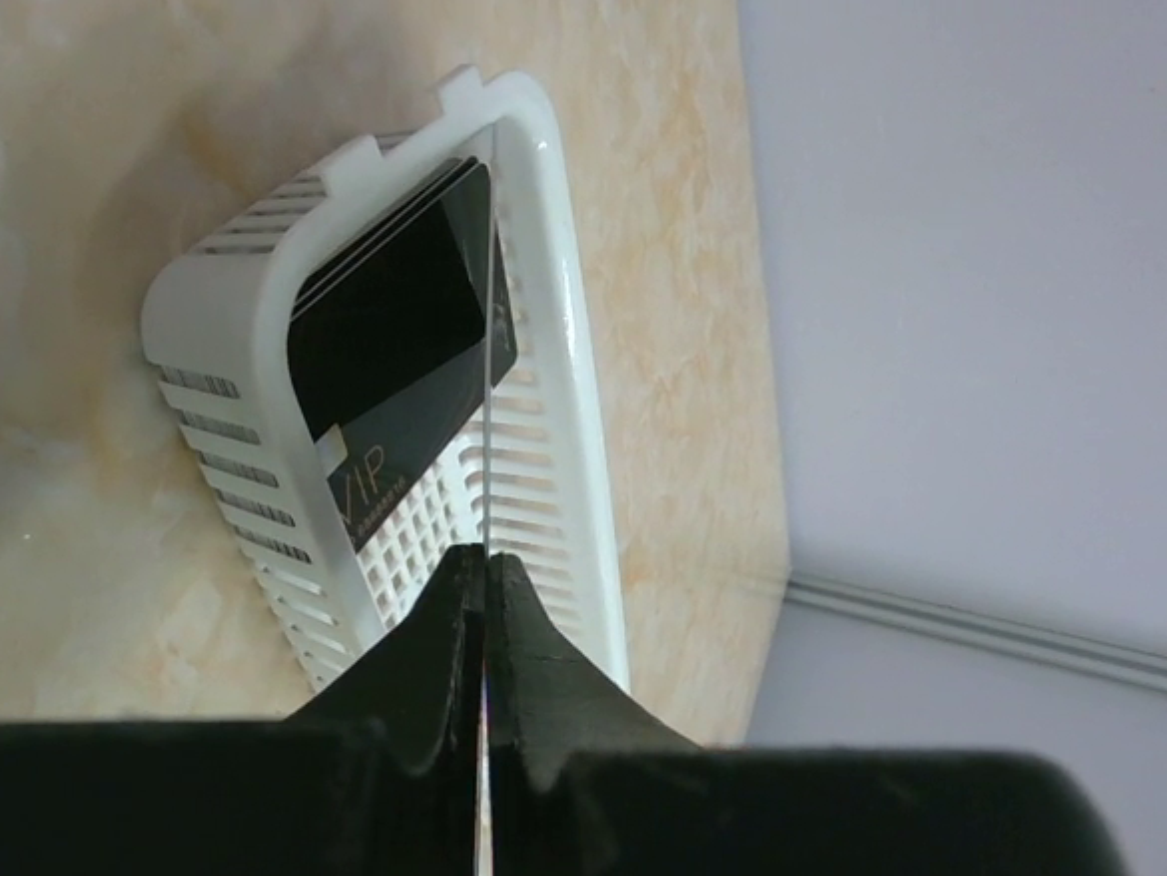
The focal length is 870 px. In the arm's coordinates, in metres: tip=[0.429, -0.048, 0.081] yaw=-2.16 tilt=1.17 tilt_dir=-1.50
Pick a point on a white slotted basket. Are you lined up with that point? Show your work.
White slotted basket: pixel (340, 591)
Going straight down, the gripper lands at: (275, 531)
Offset right in the picture ~ -0.005 m (measured in the arm's xy plane; from this camera angle, the point appears right of the landing spot)
Offset up in the picture ~ -0.007 m
Picture right, in the arm's axes = (cos(yaw), sin(yaw)) = (cos(-2.16), sin(-2.16)) = (-0.556, -0.831)
Picture up, in the arm's axes = (-sin(yaw), cos(yaw)) = (0.831, -0.556)
Move = offset right * picture right + offset up * picture up = -0.005 * (-0.556, -0.831) + (-0.007) * (0.831, -0.556) = (-0.003, 0.008) m
Target = tip + move = (0.429, -0.048) + (-0.003, 0.008) = (0.426, -0.040) m
Length of the move = sqrt((-0.003)**2 + 0.008**2) = 0.009 m
Lined up (within 0.02 m)? 0.009 < 0.02, so yes
